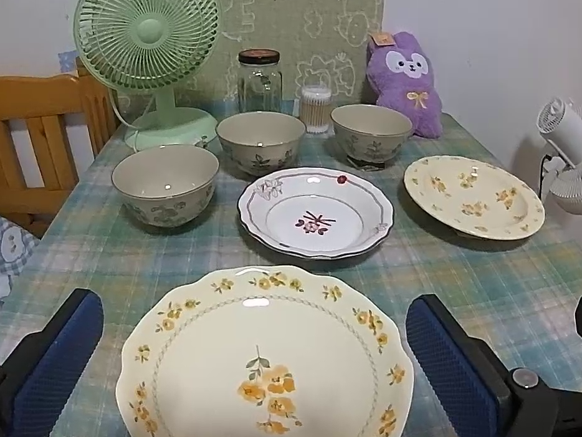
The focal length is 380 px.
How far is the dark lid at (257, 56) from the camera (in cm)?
63.3
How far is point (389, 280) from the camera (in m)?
0.364
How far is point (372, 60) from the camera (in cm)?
68.7
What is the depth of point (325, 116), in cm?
66.7
